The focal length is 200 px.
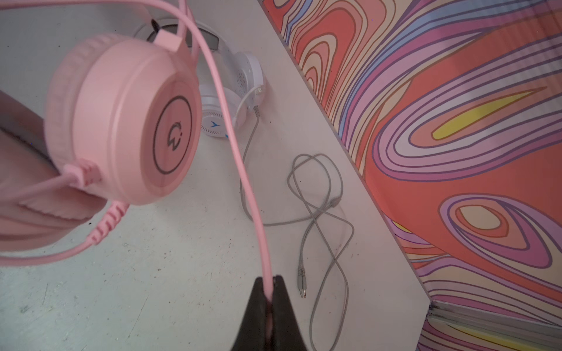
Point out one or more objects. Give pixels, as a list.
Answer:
- pink cable (243, 170)

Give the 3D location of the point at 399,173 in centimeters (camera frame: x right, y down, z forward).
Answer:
(33.4, -0.2, 50.7)

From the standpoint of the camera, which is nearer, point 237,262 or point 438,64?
point 237,262

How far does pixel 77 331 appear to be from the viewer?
0.758 ft

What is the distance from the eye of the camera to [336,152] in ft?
1.723

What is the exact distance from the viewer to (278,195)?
0.405m

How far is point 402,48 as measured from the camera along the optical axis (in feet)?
1.318

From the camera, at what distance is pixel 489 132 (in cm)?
36.5

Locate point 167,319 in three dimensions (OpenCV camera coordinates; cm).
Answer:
(-14.1, 18.8, 27.2)

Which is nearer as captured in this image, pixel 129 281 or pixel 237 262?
pixel 129 281

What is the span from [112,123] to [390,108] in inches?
20.71

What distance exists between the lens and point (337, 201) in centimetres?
47.1

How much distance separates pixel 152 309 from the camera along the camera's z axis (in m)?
0.267

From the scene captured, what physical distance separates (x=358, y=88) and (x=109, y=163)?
20.91 inches

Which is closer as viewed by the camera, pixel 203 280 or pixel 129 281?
pixel 129 281

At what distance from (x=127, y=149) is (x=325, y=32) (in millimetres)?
543

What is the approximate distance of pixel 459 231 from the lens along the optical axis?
18.30 inches
